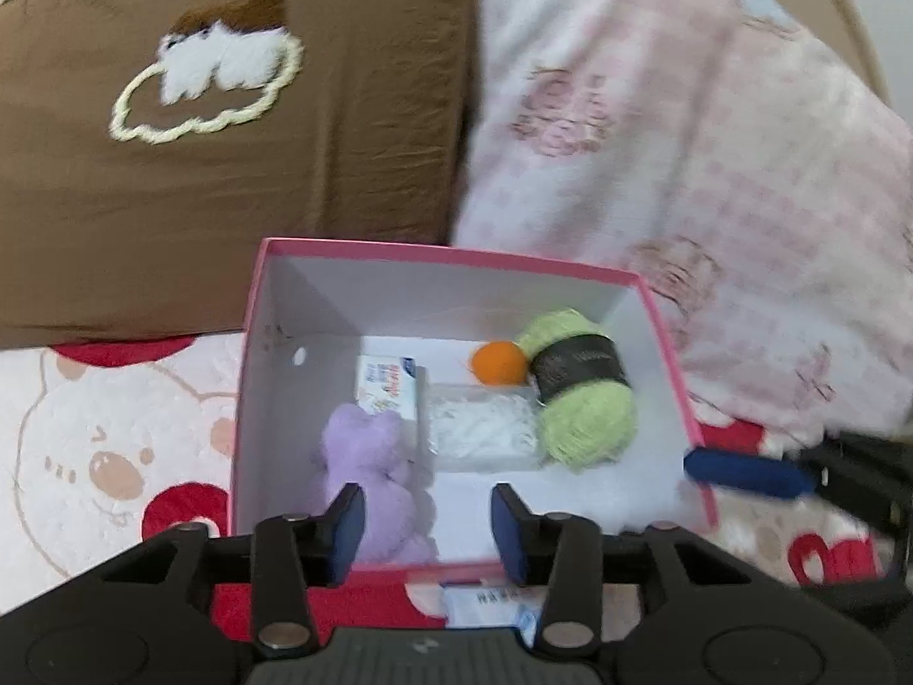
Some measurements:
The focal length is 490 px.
To reach the purple plush toy seen at column 369, row 456, the brown pillow seen at column 159, row 178 would have to move horizontally in the image, toward the right.
camera-frame move from the small white carton seen at column 388, row 388 to the pink box seen at column 450, row 252: 4.4 cm to the right, 9.3 cm up and 3.8 cm back
To get the green yarn skein seen at column 586, row 398 to the position of the pink box seen at column 450, row 252, move it in camera terms 9.9 cm to the left, 10.0 cm up and 1.3 cm back.
Toward the pink box seen at column 450, row 252, the white packet seen at column 482, row 608 must move in the image in this vertical direction: up.
For the orange ball seen at column 498, row 365 versus the white packet seen at column 482, row 608 in the camera frame, the vertical direction is up.
If the brown pillow seen at column 159, row 178 were picked up and set down at the orange ball seen at column 498, row 365, it would have traveled across the image to the right.
